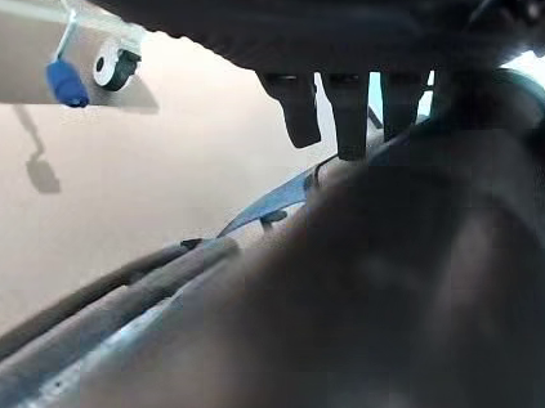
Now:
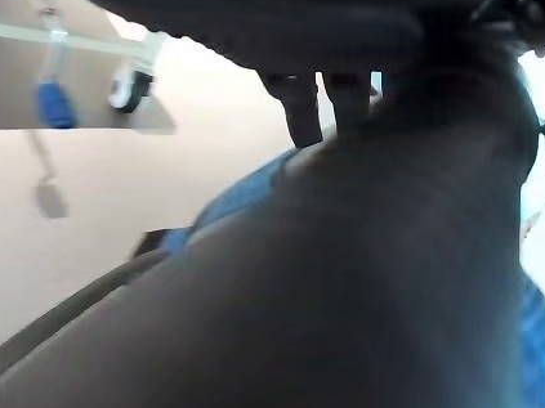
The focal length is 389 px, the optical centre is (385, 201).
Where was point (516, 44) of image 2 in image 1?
on the gripper
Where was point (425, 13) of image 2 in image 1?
on the gripper
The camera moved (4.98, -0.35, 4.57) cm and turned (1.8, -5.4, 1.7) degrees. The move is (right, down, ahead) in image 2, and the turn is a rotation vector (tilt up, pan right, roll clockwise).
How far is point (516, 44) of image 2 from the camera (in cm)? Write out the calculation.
Match in image 1: it moves with the camera, so can't triangulate
Estimated depth ~ 6.7 cm
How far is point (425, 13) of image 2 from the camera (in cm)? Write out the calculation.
Match in image 1: it moves with the camera, so can't triangulate
Estimated depth ~ 6.0 cm
